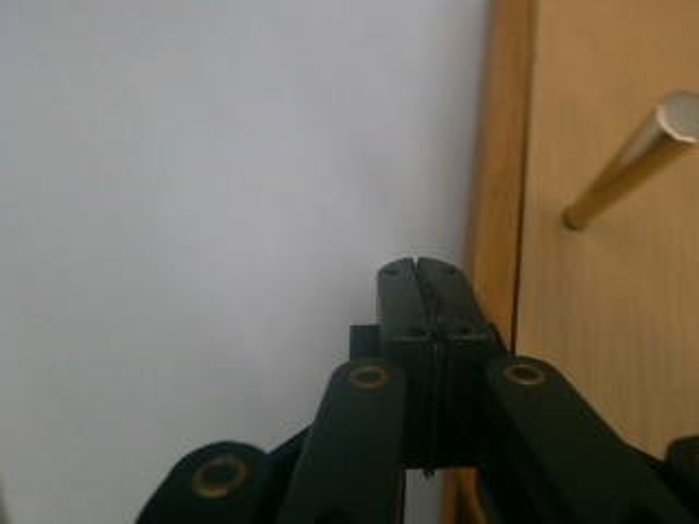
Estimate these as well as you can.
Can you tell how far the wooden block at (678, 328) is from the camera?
Depth: 81mm.

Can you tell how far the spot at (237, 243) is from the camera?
Depth: 127mm.

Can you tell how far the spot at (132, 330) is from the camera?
Depth: 123mm.

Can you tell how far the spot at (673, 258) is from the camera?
Depth: 84mm.

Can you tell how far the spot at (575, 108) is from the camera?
Depth: 91mm.

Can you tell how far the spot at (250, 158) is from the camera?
Depth: 132mm.

